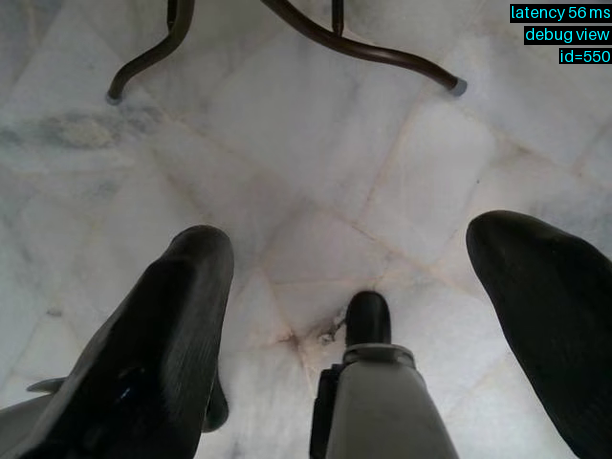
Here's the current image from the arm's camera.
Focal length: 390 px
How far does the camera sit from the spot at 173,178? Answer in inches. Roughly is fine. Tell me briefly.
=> Close to 28 in.
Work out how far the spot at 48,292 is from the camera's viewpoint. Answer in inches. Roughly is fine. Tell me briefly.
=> 29 in.
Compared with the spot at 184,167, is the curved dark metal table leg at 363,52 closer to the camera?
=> yes
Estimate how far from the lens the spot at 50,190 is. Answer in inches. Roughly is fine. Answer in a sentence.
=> Its depth is about 29 in.
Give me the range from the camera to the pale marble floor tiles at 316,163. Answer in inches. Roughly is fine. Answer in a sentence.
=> The pale marble floor tiles at 316,163 sit about 26 in away.
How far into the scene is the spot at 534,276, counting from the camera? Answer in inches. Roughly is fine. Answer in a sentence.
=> It's about 3 in away.
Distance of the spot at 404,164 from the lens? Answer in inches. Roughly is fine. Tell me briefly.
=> Roughly 25 in.
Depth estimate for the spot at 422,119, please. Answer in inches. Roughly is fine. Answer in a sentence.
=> That's 25 in.
